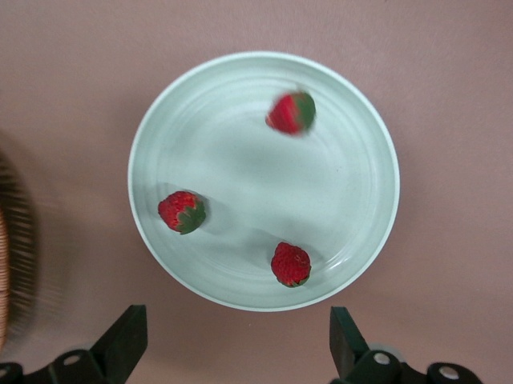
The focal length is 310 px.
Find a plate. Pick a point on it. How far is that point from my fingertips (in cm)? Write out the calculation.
Where the fingertips would meet: at (239, 312), depth ~ 16.4 cm
Plate: at (319, 191), depth ~ 24.8 cm
Ahead = object depth - fingertip depth = 24.8 - 16.4 = 8.4 cm
Right of the fingertips ~ 5.8 cm
Down from the fingertips ~ -6.5 cm
Distance = sqrt(ahead**2 + right**2 + down**2) = sqrt(8.4**2 + 5.8**2 + (-6.5)**2) = 12.1 cm
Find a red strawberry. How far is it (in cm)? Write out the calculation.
Position in the image: (182, 210)
Edges: (170, 194), (195, 228)
Size in the image = sqrt((195 - 170)**2 + (228 - 194)**2) = 42 px
Real size ~ 3.2 cm
Depth = focal length * real size / size in the image = 310 * 3.2 / 42 = 23.6 cm
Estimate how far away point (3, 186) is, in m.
0.265
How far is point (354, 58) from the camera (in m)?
0.220
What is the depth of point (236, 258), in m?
0.269
